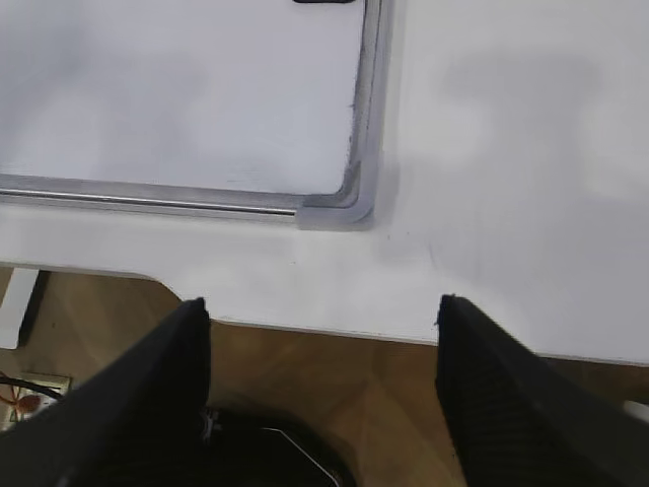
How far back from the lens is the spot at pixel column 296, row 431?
About 93.1 cm.

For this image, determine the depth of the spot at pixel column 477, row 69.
Approximately 34.8 cm.

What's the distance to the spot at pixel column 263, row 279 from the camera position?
Estimated at 31.2 cm.

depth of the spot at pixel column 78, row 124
I'd say 35.6 cm.

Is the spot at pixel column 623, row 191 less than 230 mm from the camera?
Nope

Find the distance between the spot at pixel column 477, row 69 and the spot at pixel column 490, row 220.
Straight line: 11.3 cm.

